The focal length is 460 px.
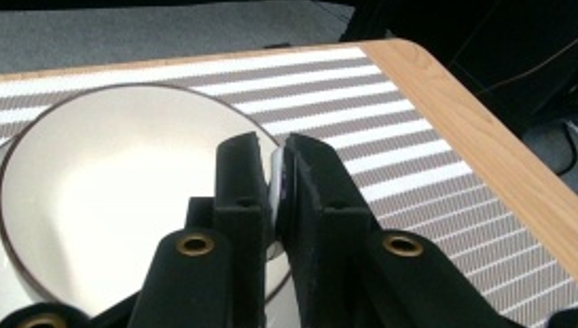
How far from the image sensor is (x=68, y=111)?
7.03 inches

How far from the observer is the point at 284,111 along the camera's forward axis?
1.105 feet

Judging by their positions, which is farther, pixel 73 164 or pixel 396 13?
pixel 396 13

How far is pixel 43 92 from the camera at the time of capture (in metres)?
0.27

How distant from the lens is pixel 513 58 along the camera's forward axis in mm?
1253

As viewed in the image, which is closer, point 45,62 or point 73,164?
point 73,164

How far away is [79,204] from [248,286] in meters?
0.13

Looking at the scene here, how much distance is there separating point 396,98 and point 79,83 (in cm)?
24.8

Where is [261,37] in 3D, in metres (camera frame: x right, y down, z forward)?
(-0.090, -0.395, 1.421)

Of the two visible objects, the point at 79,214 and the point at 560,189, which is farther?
the point at 560,189

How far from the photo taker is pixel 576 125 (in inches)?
68.94

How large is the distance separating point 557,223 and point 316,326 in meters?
0.32

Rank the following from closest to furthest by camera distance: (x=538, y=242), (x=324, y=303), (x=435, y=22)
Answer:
(x=324, y=303) → (x=538, y=242) → (x=435, y=22)

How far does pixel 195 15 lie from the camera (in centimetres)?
141.4

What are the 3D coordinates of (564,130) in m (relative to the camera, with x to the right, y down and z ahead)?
(0.932, -0.118, 1.714)

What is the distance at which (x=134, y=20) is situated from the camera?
1332 mm

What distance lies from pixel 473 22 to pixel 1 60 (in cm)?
124.1

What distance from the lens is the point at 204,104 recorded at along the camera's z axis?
0.21 m

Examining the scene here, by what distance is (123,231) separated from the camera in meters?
0.19

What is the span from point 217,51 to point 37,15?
532 mm

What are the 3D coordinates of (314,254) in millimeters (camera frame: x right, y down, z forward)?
(4, 15, 79)

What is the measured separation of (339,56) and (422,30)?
1064mm

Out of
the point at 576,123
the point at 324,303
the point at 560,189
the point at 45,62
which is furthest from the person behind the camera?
the point at 576,123
